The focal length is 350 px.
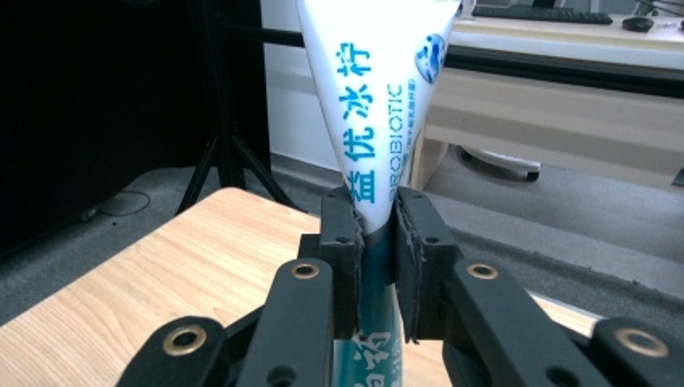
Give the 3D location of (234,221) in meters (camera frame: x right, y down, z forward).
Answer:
(-0.144, 0.039, 0.475)

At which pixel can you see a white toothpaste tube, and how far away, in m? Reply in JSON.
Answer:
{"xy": [367, 121], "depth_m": 0.084}

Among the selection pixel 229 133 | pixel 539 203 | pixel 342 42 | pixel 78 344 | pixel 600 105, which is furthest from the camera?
pixel 539 203

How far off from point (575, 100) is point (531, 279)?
1.905 feet

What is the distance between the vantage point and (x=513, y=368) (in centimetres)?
4.8

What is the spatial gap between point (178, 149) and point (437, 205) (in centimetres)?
114.9

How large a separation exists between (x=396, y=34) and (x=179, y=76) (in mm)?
1537

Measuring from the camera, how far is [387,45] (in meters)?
0.08

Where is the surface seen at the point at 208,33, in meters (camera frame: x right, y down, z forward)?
(-0.430, -0.521, 1.133)

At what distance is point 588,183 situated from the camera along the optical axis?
1659 millimetres

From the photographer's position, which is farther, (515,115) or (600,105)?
(515,115)

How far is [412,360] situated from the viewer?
31.4cm

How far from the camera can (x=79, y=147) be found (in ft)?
3.94

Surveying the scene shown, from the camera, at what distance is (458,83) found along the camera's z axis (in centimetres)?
118.1

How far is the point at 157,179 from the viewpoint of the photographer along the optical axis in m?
1.62

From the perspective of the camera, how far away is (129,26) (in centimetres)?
117.7

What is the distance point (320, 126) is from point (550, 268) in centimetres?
102.6

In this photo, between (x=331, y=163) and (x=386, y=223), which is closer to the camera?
(x=386, y=223)
